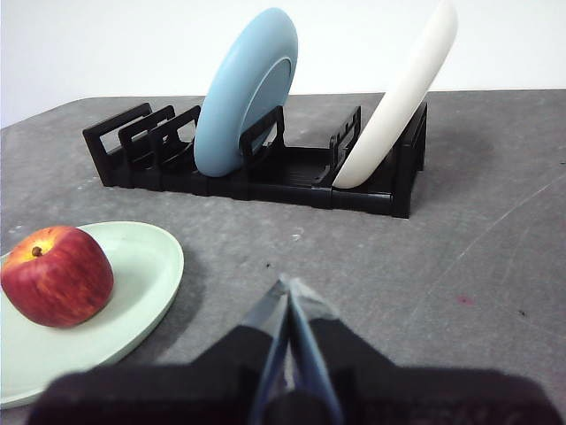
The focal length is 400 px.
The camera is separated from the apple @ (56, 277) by 276 mm.
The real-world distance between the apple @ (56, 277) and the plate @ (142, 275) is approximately 87 mm.
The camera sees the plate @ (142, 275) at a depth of 358 mm.
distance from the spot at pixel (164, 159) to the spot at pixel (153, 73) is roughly 491 mm
